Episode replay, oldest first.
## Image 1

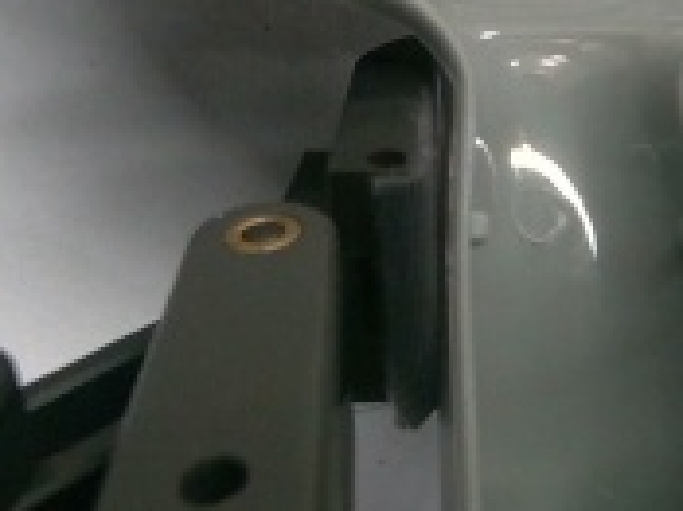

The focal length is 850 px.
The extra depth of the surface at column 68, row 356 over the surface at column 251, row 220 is four centimetres.
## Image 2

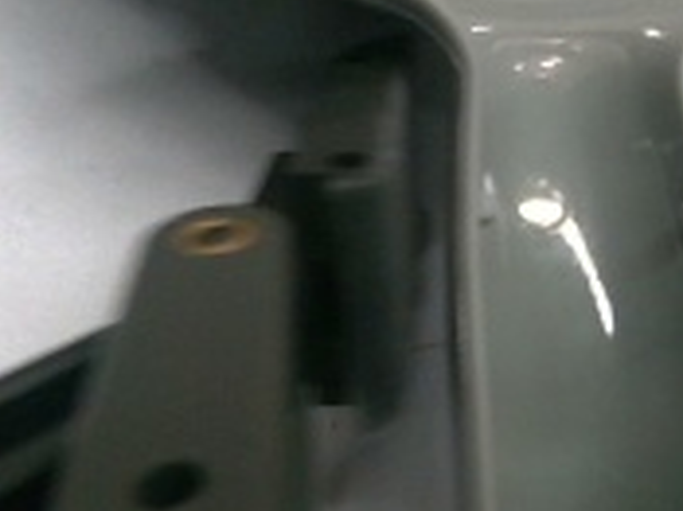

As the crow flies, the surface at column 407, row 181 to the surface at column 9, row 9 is six centimetres.
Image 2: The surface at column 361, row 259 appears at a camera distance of seven centimetres.
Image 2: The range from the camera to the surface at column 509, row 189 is eight centimetres.
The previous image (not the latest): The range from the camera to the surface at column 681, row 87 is nine centimetres.
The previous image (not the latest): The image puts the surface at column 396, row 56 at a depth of ten centimetres.
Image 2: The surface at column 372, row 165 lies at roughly seven centimetres from the camera.
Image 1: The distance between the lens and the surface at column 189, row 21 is fourteen centimetres.
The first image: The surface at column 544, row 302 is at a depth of eight centimetres.
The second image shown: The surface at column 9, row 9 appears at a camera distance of eleven centimetres.
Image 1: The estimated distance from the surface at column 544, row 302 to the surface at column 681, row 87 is three centimetres.
